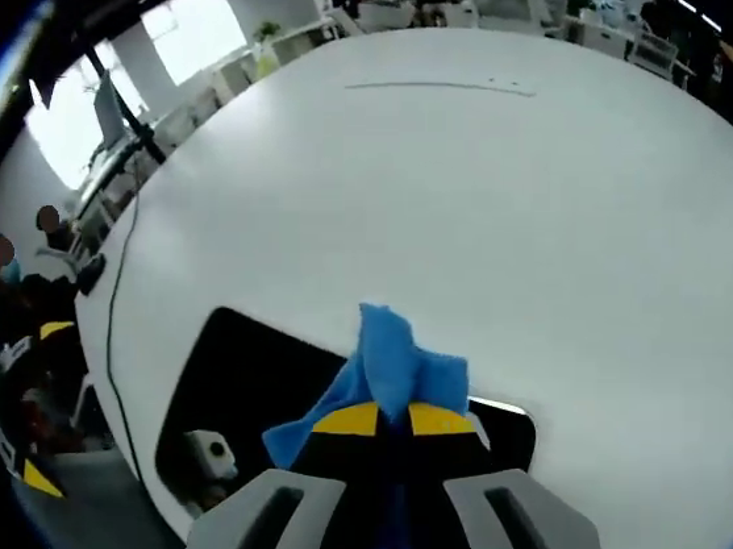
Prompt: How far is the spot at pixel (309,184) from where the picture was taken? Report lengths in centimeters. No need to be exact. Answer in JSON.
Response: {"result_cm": 25}

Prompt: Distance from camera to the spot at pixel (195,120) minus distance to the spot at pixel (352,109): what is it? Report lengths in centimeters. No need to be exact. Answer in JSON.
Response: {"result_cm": 268}

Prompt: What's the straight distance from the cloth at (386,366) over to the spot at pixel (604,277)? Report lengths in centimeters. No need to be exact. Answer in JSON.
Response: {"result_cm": 15}

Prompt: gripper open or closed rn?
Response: It's closed on the blue cloth.

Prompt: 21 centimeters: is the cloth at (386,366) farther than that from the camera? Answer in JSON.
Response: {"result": false}

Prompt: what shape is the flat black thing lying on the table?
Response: It's roughly a rectangle with rounded corners.

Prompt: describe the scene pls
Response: A gripper with yellow-tipped fingers is over a big white table, holding a blue cloth above a flat black item. A dark cable runs along the left side of the table. Behind it is an office-like room with bright windows, chairs and a couple of people off to the left.

